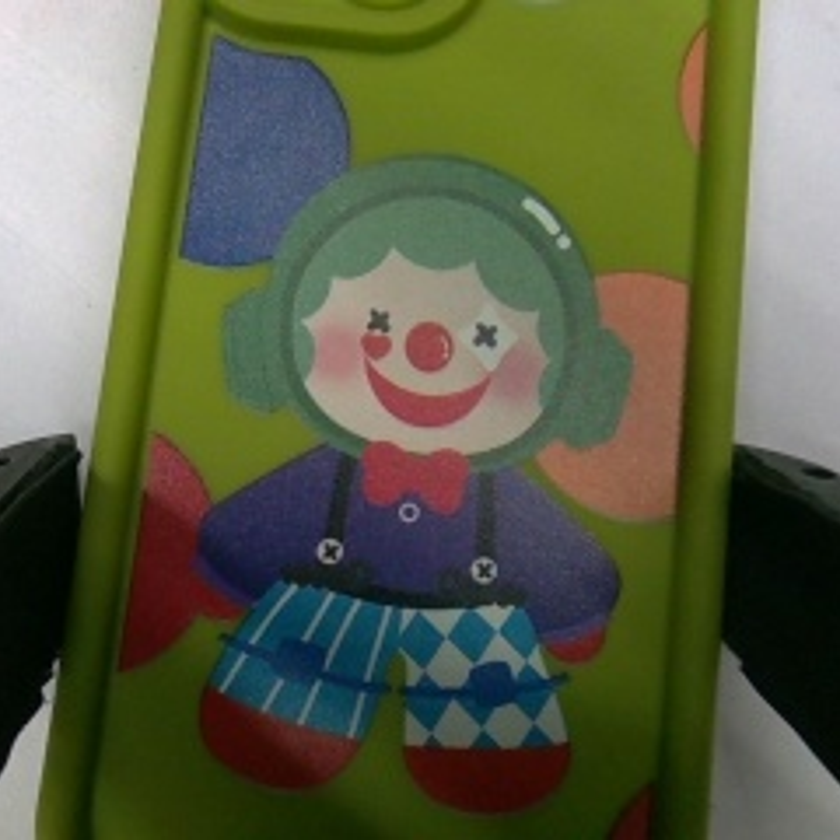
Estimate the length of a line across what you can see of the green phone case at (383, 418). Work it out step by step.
True size ≈ 7.3 cm
Opposite edges: (104, 401), (729, 440)
Size in pixels = √((729 − 104)² + (440 − 401)²) = 626 px
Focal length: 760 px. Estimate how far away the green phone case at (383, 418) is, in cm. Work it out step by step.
Distance from the camera = focal length × true size / size in pixels = 760 × 7.3 / 626 = 8.9 cm
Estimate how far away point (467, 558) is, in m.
0.090
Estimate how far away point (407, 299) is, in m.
0.093
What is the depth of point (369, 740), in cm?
8.8
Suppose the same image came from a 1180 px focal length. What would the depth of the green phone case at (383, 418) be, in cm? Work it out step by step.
Distance from the camera = focal length × true size / size in pixels = 1180 × 7.3 / 626 = 13.8 cm
